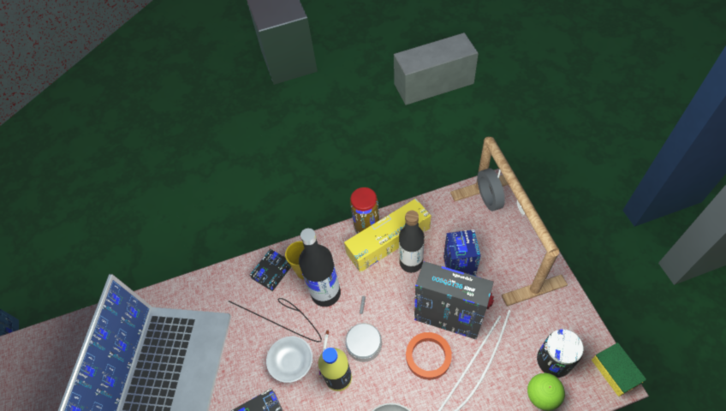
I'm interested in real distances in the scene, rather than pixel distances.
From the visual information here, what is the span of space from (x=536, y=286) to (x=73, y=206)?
2119mm

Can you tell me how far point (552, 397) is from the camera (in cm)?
117.2

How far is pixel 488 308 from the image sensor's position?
1348 millimetres

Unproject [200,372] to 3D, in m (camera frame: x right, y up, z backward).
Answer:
(-0.379, -0.389, -1.306)

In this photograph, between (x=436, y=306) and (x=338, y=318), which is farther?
(x=338, y=318)

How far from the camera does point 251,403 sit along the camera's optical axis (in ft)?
4.026

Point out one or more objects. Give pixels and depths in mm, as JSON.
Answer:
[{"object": "sponge", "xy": [618, 369], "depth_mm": 1219}, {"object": "box", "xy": [270, 270], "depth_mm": 1417}]

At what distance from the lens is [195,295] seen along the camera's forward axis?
1.423m

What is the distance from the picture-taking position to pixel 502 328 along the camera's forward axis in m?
1.320

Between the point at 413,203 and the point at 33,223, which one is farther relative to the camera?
the point at 33,223

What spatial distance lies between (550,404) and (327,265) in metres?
0.554

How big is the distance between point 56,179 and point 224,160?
2.607ft

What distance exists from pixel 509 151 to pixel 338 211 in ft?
2.710

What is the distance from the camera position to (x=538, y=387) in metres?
1.185

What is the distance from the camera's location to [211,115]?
2.778m

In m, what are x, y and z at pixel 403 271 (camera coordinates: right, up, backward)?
(0.103, -0.166, -1.421)

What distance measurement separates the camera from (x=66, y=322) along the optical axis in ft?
4.620

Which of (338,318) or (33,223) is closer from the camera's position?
(338,318)
